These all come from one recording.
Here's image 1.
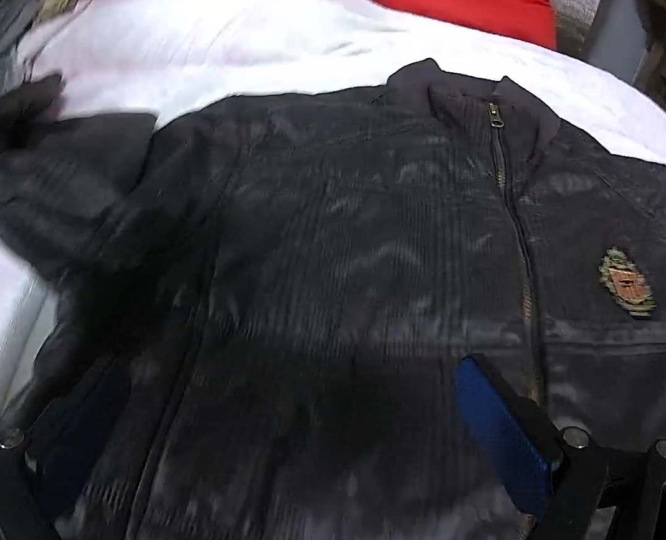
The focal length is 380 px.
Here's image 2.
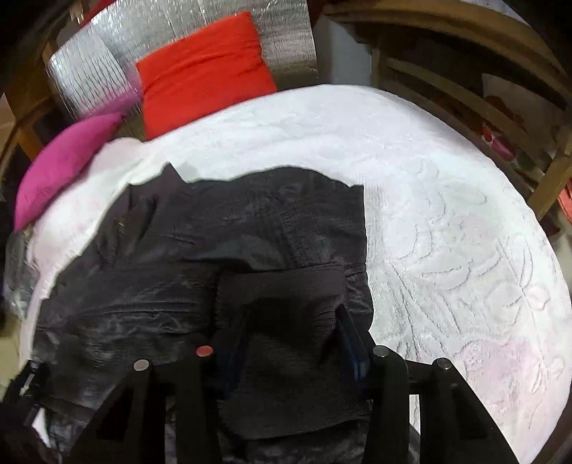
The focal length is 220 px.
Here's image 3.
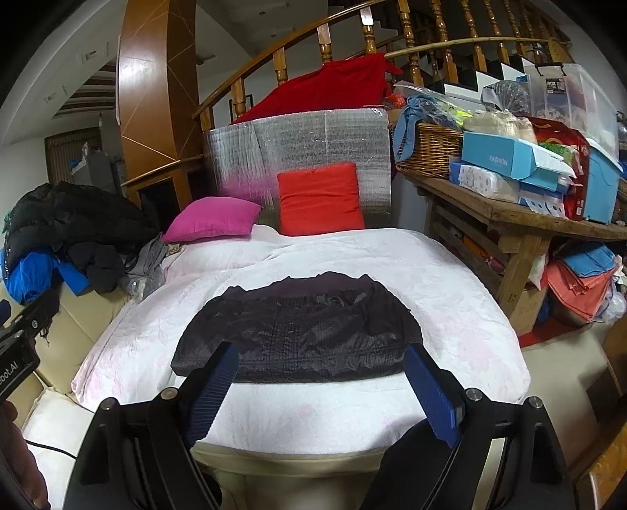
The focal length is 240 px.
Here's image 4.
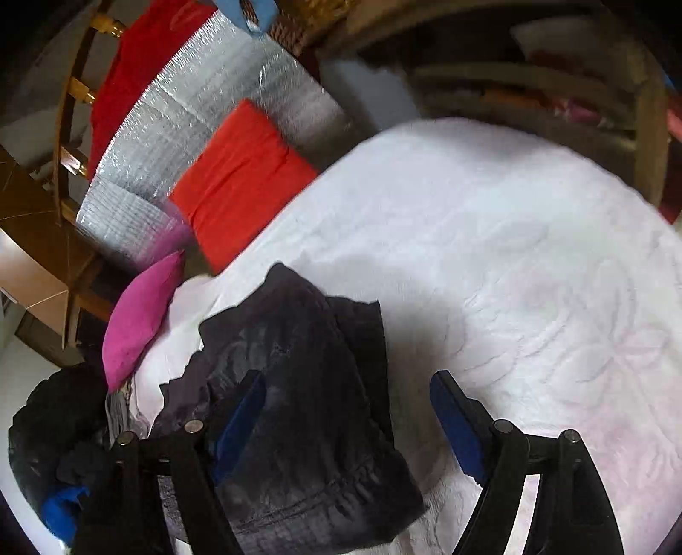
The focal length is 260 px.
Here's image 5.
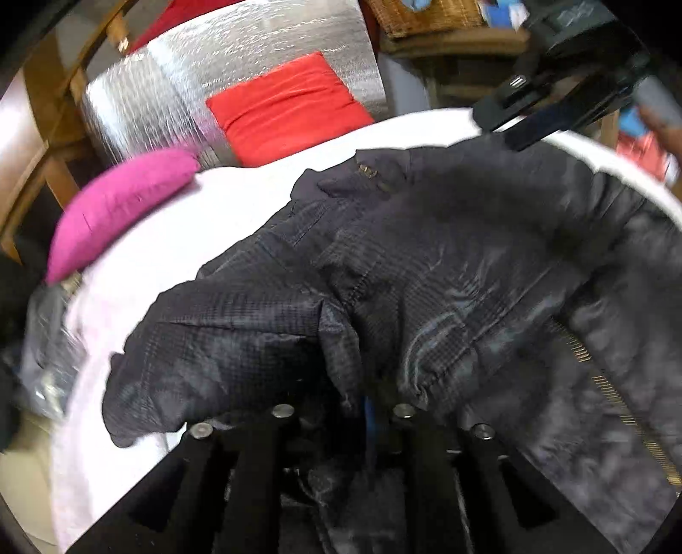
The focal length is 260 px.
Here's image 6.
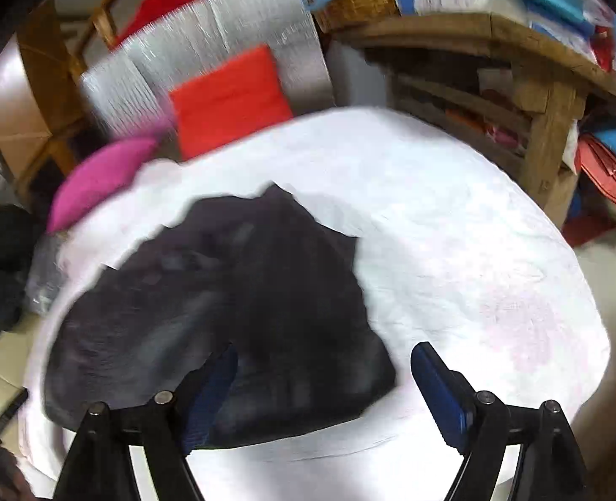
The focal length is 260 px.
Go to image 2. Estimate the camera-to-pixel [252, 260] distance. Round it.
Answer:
Somewhere near 14 centimeters.
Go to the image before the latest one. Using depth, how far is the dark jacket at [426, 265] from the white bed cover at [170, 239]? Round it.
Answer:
I'd say 42 centimeters.
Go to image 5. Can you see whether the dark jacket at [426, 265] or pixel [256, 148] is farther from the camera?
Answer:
The farther one is pixel [256, 148].
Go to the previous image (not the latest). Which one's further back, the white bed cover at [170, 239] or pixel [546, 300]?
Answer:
The white bed cover at [170, 239] lies farther out.
